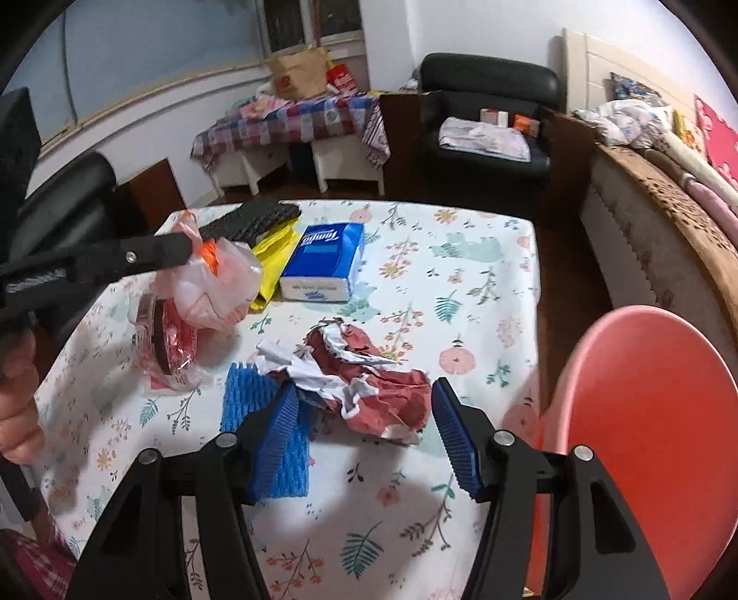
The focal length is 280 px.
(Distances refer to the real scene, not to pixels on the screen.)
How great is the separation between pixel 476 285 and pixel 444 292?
0.027 metres

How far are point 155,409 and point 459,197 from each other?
127.0 cm

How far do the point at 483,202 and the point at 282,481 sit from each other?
125.7 centimetres

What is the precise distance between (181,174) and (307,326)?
75.54 inches

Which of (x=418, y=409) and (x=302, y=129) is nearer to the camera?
(x=418, y=409)

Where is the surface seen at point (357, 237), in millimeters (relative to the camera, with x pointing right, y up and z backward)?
(-8, 62, -226)

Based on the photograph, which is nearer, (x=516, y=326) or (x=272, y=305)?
(x=516, y=326)

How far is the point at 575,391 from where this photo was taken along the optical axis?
0.387 feet

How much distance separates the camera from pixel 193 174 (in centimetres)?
149.2

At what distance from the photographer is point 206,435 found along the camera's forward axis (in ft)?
0.487

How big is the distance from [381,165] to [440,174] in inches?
10.60

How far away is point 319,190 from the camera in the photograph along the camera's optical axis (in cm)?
150.5

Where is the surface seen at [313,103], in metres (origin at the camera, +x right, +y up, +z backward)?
(-0.258, 1.013, -1.082)

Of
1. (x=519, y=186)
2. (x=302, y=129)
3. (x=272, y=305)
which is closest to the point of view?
(x=272, y=305)

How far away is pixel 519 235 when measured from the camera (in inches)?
9.29

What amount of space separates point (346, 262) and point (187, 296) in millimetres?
114

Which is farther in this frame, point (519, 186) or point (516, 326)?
point (519, 186)

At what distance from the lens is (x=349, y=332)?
5.86 inches

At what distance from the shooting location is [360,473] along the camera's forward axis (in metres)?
0.130

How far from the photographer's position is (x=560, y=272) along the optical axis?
0.891 metres

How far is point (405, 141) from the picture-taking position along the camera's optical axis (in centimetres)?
104.0

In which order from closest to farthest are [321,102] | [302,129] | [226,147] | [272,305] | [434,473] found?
[434,473], [272,305], [321,102], [302,129], [226,147]

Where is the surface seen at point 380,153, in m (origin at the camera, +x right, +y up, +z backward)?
(0.057, 0.704, -1.106)
